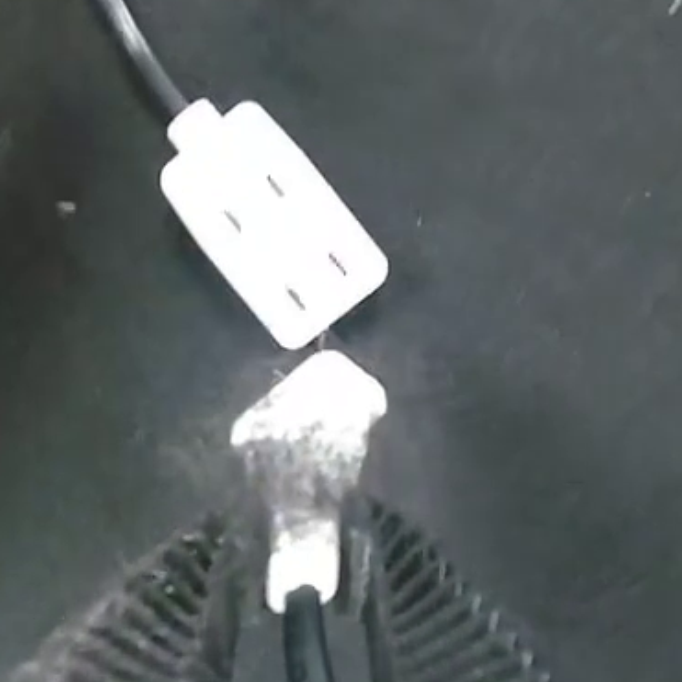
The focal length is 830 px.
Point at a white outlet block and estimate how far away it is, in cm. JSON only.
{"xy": [271, 221], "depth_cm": 18.7}
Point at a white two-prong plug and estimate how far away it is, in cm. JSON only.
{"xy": [307, 442], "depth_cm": 11.5}
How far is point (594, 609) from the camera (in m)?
0.22
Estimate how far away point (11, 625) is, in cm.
21.4
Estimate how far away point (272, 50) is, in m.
0.19
